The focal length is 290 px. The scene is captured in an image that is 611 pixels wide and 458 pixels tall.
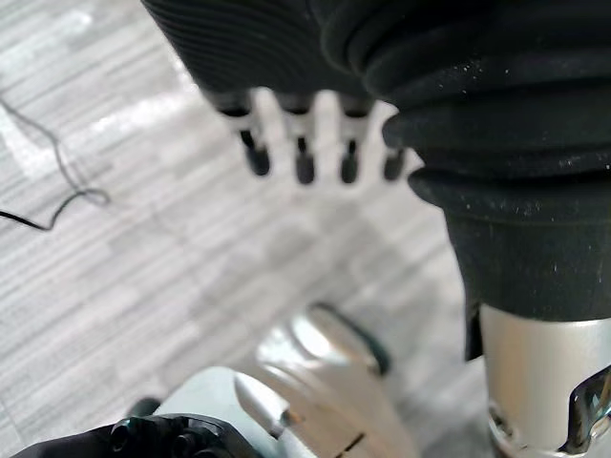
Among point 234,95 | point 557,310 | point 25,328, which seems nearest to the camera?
point 557,310

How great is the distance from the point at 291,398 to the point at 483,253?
5.72 inches

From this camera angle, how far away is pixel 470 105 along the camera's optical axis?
52mm

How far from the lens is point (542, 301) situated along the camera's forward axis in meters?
0.061

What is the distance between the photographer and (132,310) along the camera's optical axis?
19.56 inches

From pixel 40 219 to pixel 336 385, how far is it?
23.93 inches

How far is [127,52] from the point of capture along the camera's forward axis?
564mm

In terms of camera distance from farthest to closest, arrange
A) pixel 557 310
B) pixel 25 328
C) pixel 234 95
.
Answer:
pixel 25 328
pixel 234 95
pixel 557 310

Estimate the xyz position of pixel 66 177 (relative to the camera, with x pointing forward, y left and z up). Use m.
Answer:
(0.526, 0.451, 0.108)

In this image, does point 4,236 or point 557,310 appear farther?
point 4,236

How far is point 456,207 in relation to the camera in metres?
0.065

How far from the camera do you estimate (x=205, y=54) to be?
0.087 meters

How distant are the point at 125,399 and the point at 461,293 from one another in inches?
23.71

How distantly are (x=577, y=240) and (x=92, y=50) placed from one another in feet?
2.605

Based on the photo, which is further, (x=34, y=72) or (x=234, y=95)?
(x=34, y=72)

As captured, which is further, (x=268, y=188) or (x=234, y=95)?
(x=268, y=188)

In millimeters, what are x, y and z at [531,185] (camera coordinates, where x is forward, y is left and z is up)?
(52, -39, 9)

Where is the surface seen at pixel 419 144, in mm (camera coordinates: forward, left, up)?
(65, -23, 21)

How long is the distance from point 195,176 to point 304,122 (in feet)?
1.469

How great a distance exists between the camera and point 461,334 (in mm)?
514

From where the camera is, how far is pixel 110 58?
0.562 meters

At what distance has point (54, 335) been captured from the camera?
1.602ft

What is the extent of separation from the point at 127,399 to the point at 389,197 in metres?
0.569
